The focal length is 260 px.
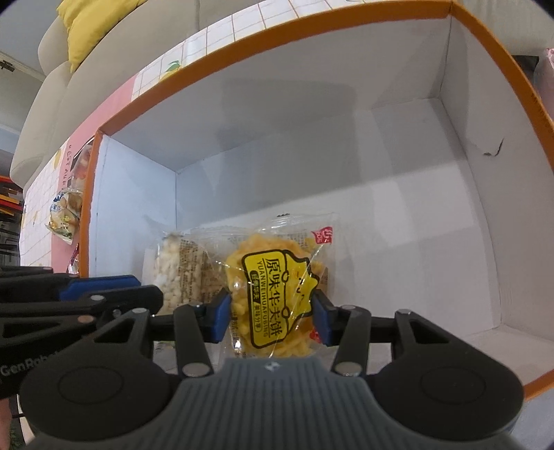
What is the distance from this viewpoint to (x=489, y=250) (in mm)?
151

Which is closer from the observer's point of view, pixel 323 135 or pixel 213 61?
pixel 213 61

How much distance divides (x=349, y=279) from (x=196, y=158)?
19.0 cm

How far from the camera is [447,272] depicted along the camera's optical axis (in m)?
0.16

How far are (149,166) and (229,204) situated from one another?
92mm

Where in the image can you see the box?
(485, 45)

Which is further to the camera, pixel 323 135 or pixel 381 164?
pixel 323 135

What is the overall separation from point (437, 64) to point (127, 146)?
0.27 metres

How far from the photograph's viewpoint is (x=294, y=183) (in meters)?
0.22

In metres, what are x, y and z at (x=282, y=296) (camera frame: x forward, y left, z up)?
(0.128, -0.005, -0.031)

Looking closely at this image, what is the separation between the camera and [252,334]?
4.87 inches

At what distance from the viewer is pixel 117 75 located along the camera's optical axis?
1.418 feet

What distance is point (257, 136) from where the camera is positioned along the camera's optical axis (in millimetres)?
234

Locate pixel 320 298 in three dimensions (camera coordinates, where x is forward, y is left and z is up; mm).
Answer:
(124, -23, -32)

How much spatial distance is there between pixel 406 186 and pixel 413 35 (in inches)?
4.67

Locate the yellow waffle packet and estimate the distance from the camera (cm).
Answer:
(277, 287), 12.8 cm

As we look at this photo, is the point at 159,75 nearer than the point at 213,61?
No

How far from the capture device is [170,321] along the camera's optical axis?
0.09 meters

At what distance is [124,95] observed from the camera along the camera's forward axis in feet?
1.26
